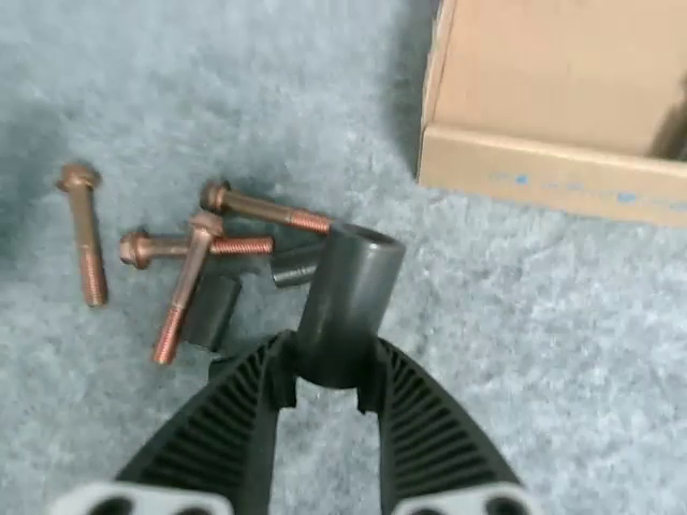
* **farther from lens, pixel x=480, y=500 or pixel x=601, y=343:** pixel x=601, y=343
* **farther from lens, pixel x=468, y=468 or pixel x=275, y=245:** pixel x=275, y=245
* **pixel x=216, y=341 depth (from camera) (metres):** 0.22
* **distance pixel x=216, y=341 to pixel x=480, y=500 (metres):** 0.17
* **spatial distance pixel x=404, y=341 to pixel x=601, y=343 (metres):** 0.09
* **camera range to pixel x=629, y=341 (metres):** 0.22
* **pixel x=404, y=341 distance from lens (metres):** 0.22
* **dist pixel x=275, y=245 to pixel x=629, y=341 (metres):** 0.17
